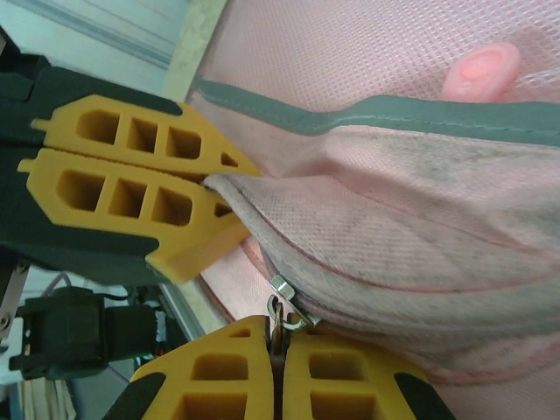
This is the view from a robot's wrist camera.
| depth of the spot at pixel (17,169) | 82 mm |
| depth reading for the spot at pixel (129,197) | 93 mm |
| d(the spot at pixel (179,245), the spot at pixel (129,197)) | 20 mm |
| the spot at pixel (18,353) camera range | 329 mm |
